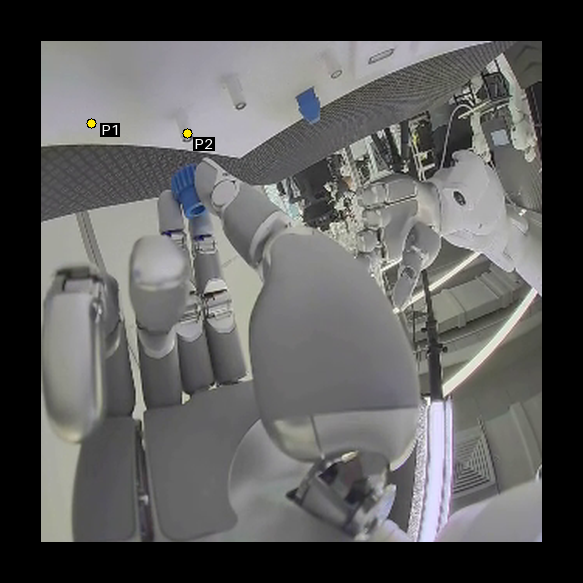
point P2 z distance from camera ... 4 in
